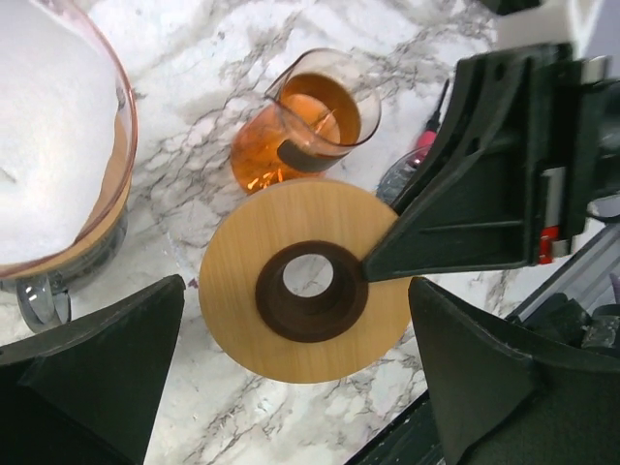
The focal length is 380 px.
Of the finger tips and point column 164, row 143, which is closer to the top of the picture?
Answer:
Point column 164, row 143
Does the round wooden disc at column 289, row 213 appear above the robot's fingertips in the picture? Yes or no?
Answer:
Yes
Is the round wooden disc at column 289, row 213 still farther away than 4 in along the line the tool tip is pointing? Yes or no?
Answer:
No
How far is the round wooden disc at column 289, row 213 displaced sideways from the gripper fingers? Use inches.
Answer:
Left: 0.2 in
